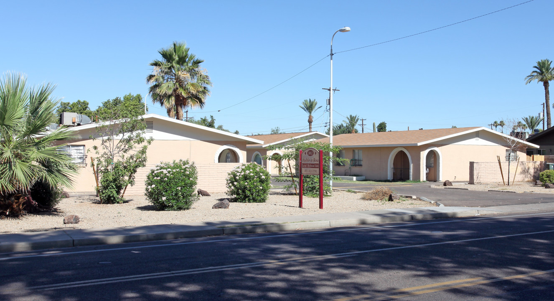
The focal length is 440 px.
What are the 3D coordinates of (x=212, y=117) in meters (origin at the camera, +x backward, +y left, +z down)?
(-78.38, 11.49, -5.84)

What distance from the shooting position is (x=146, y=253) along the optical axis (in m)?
8.48

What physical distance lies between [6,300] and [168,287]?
194 centimetres

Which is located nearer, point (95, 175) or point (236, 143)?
point (95, 175)

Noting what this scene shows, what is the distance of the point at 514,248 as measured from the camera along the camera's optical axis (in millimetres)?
8648

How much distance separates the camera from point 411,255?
8.12 meters

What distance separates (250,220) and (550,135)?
3636 centimetres

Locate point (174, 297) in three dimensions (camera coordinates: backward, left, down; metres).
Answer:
(-5.61, 1.31, 1.86)

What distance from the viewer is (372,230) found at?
37.5 feet

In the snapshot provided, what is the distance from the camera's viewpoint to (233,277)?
21.6 feet

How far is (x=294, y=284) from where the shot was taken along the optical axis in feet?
20.2

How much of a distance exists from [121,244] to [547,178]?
26.6 meters

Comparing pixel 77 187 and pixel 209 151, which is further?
pixel 209 151

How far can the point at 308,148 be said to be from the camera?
16.6 m

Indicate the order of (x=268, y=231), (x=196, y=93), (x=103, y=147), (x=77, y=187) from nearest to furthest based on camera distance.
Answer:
(x=268, y=231) → (x=103, y=147) → (x=77, y=187) → (x=196, y=93)

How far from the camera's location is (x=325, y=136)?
159 ft

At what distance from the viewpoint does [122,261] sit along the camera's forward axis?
7.71 m

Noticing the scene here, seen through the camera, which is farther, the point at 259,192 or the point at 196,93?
the point at 196,93

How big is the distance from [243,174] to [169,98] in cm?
1499

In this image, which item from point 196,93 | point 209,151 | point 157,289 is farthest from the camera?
point 196,93

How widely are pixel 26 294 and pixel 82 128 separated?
48.8ft

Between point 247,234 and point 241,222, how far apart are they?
1187 millimetres

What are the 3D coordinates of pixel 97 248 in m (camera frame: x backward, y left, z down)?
(-9.05, 3.70, 2.02)
